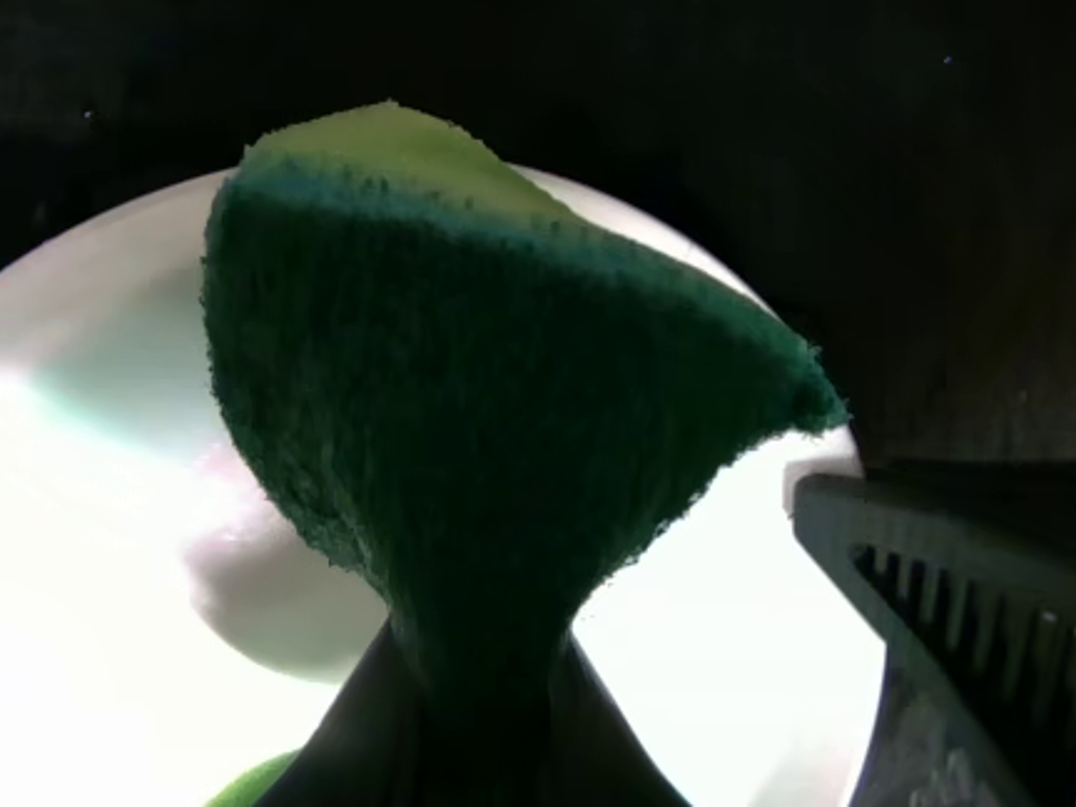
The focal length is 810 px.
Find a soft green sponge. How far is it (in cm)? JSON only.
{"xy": [499, 382], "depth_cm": 7.1}
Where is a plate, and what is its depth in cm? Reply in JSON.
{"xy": [56, 631], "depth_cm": 13.5}
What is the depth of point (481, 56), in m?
0.138
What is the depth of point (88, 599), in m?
0.135
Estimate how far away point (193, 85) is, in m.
0.128
